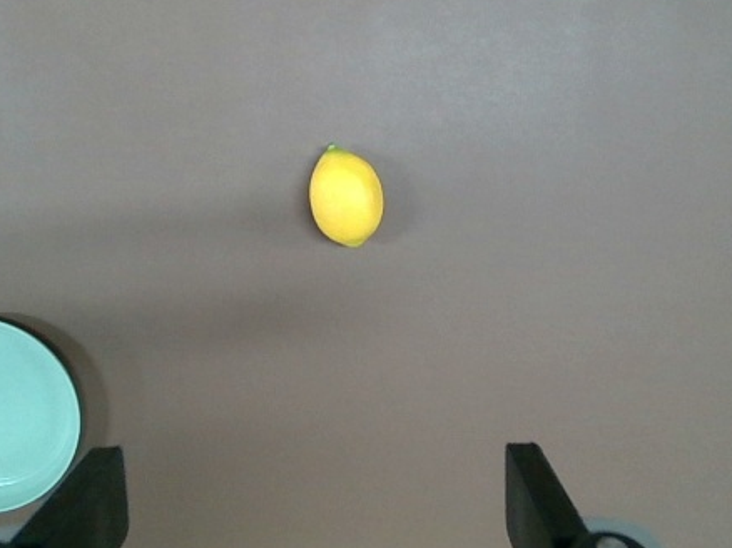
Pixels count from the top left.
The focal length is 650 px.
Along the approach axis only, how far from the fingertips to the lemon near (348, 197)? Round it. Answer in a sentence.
Measured along the approach axis, the fingertips are short of the lemon near (348, 197) by 40 cm.
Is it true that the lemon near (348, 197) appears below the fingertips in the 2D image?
No.
